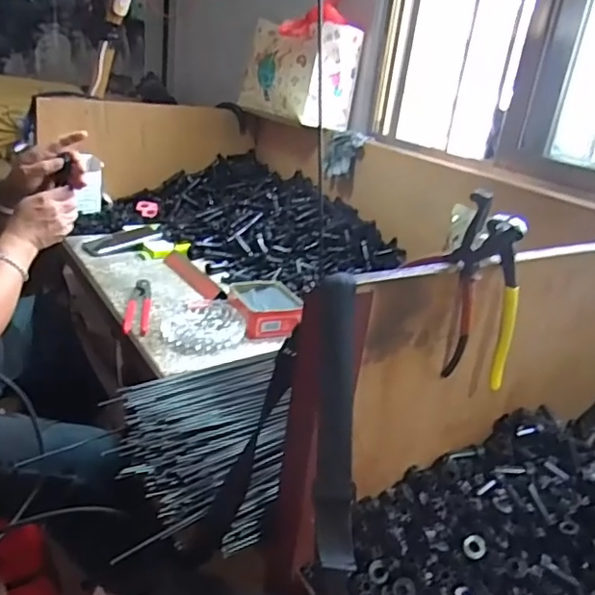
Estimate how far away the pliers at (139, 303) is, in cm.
96.5
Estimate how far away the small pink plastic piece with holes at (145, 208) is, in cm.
150.6
